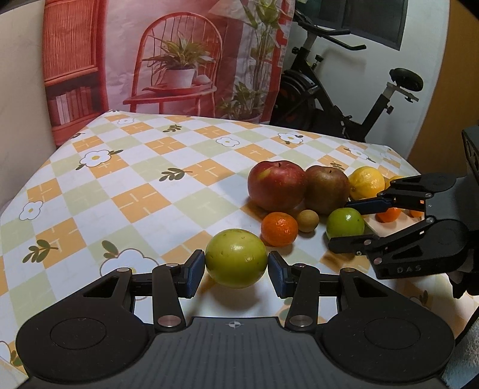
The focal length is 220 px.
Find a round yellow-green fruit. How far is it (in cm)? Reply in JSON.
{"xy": [235, 254], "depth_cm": 14.3}
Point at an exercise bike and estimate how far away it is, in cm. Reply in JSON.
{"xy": [295, 109], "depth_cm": 135.0}
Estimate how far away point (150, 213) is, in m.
0.241
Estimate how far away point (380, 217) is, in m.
0.274
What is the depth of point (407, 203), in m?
0.187
